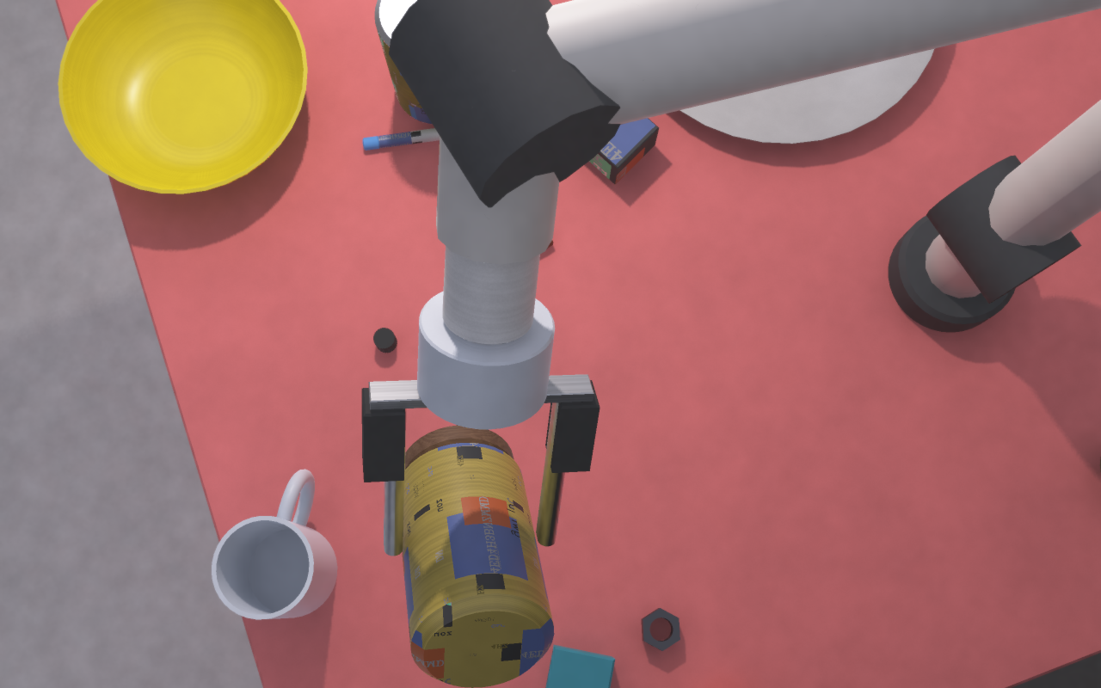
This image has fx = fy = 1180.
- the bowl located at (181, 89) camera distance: 36.3 in.
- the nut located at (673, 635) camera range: 32.5 in.
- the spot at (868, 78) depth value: 36.1 in.
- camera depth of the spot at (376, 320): 34.9 in.
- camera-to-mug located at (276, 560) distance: 33.2 in.
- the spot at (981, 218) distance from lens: 29.8 in.
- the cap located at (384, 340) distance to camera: 34.2 in.
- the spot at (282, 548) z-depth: 33.3 in.
